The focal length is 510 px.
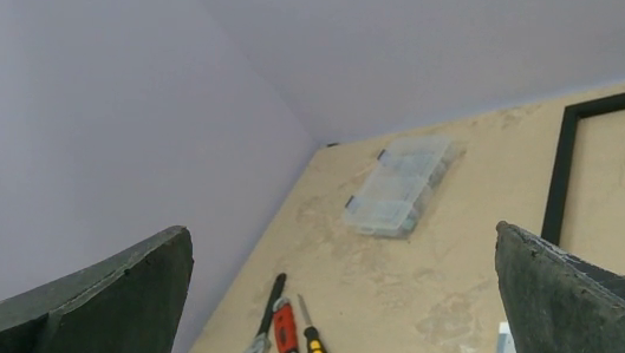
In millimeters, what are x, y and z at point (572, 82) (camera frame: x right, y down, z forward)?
(425, -154, 800)

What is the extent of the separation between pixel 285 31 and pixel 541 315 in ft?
3.24

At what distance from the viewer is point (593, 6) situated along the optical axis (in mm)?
693

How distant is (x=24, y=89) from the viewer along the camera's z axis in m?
0.86

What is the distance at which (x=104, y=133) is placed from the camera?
37.06 inches

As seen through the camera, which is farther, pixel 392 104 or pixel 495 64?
pixel 392 104

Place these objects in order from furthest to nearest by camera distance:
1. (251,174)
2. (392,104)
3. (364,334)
(251,174), (392,104), (364,334)

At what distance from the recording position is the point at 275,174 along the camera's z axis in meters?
1.19

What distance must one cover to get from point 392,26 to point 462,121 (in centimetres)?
22.0

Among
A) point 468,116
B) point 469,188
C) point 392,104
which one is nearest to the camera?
point 469,188

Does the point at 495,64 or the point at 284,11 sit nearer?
the point at 495,64

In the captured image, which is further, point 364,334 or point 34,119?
point 34,119

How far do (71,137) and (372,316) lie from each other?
1.935 feet

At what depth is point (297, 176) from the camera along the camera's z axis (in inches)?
48.26

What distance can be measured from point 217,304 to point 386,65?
1.892 ft

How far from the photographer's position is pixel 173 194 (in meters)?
1.02

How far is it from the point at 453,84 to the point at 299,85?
36.6cm

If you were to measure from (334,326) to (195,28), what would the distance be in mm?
677

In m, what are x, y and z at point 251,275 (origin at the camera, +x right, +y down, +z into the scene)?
(-0.120, 0.195, 1.040)

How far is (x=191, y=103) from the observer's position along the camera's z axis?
1.06 metres

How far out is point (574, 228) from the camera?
622 mm

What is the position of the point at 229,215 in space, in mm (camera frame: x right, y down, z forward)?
(-171, 80, 1096)

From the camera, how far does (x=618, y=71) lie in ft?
2.45
